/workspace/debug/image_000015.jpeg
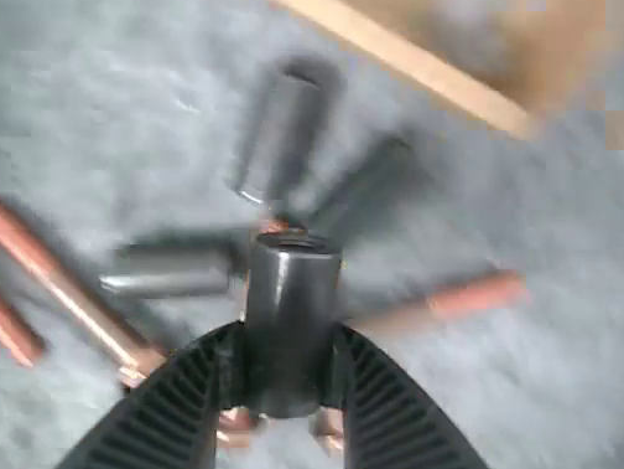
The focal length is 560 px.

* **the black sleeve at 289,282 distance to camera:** 11 centimeters
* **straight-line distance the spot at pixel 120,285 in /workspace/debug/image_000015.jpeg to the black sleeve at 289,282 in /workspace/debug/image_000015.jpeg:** 8 centimeters
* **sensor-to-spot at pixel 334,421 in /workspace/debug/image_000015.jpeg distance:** 18 centimeters
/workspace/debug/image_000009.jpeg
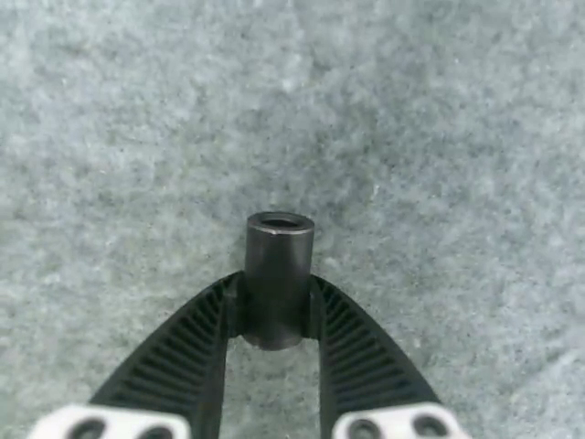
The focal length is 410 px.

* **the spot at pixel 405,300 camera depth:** 14 centimeters
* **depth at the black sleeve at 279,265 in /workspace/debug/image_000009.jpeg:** 11 centimeters
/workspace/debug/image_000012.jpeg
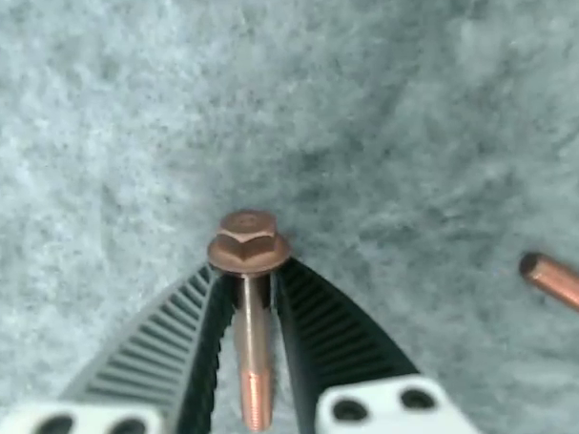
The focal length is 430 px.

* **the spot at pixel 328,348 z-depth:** 9 centimeters
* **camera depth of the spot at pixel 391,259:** 13 centimeters
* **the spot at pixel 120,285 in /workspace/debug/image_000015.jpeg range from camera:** 17 centimeters
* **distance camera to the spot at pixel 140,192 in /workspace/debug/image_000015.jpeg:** 17 centimeters
